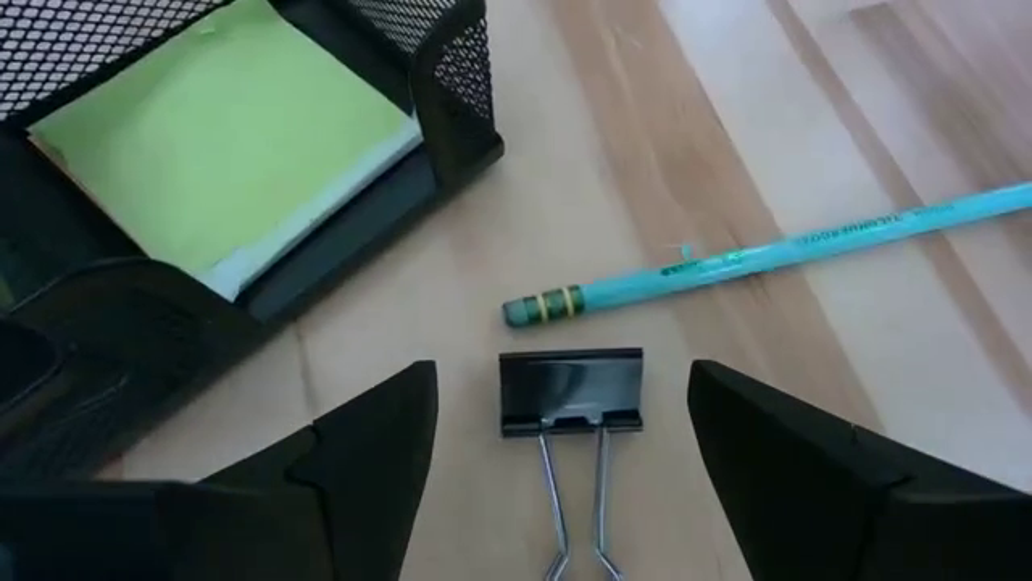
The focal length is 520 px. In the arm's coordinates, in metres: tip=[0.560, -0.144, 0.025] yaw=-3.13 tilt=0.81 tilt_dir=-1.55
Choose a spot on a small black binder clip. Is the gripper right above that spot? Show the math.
Small black binder clip: pixel (568, 392)
Going straight down, the gripper lands at: (563, 405)
Error right in the picture ≈ 0.001 m
Error up in the picture ≈ 0.003 m
Picture right, in the arm's axes = (cos(yaw), sin(yaw)) = (cos(-3.13), sin(-3.13)) = (-1.000, -0.012)
Picture up, in the arm's axes = (-sin(yaw), cos(yaw)) = (0.012, -1.000)
Move = error right × picture right + error up × picture up = 0.001 × (-1.000, -0.012) + 0.003 × (0.012, -1.000) = (-0.001, -0.003) m
New position = tip + move = (0.560, -0.144) + (-0.001, -0.003) = (0.559, -0.147) m
Length of the move = √((-0.001)² + (-0.003)²) = 0.003 m
Lined up (within 0.02 m)? 0.003 < 0.02, so yes
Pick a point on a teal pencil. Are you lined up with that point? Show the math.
Teal pencil: pixel (774, 255)
Going straight down, the gripper lands at: (563, 405)
Error right in the picture ≈ 0.056 m
Error up in the picture ≈ 0.039 m
Picture right, in the arm's axes = (cos(yaw), sin(yaw)) = (cos(-3.13), sin(-3.13)) = (-1.000, -0.012)
Picture up, in the arm's axes = (-sin(yaw), cos(yaw)) = (0.012, -1.000)
Move = error right × picture right + error up × picture up = 0.056 × (-1.000, -0.012) + 0.039 × (0.012, -1.000) = (-0.056, -0.040) m
New position = tip + move = (0.560, -0.144) + (-0.056, -0.040) = (0.504, -0.184) m
Length of the move = √((-0.056)² + (-0.040)²) = 0.069 m
Lined up (within 0.02 m)? 0.069 ≥ 0.02, so no
